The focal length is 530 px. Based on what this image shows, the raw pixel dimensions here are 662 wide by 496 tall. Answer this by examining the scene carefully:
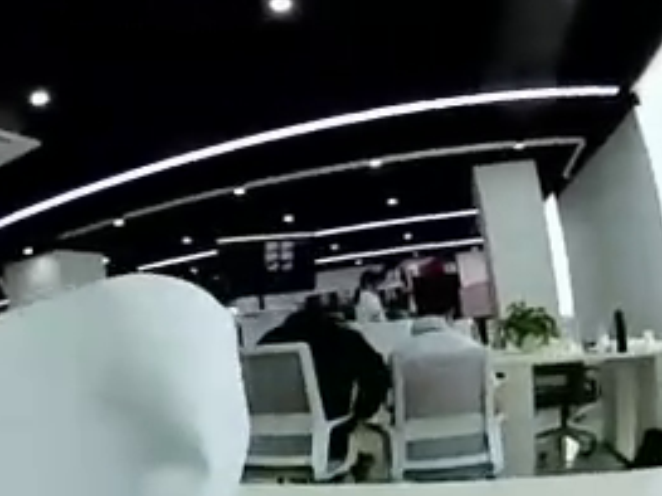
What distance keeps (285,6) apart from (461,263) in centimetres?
430.9

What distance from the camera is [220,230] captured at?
6.19 metres

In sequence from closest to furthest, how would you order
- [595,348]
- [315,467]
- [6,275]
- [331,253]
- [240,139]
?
[315,467], [595,348], [240,139], [6,275], [331,253]

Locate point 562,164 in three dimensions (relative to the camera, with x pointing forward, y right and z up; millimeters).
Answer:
(5926, 2822, 1134)

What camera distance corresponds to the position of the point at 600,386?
3360 millimetres

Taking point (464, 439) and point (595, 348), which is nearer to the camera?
point (464, 439)

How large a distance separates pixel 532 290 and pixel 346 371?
3.92 meters

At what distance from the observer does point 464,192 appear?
642.9 cm

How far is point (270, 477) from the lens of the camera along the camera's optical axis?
209.4cm

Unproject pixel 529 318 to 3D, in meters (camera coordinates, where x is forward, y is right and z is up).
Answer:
(3.259, 1.303, -0.362)

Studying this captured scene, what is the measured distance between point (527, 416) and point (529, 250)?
3.14 metres

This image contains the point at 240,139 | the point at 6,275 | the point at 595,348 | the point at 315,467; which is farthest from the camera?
the point at 6,275

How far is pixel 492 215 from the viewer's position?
5.63 m

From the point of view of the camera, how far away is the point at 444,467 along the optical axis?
209.4 centimetres

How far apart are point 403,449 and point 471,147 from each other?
3.86 meters

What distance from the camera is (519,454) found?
8.763 ft

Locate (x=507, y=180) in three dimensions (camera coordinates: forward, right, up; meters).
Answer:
(5.659, 1.977, 0.831)

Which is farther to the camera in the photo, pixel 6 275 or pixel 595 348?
pixel 6 275

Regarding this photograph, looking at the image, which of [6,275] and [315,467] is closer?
[315,467]

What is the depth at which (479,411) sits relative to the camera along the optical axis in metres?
2.17

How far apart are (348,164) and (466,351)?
141.42 inches

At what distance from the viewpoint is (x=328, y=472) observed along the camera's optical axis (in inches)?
78.89

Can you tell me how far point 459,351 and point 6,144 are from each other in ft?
9.58
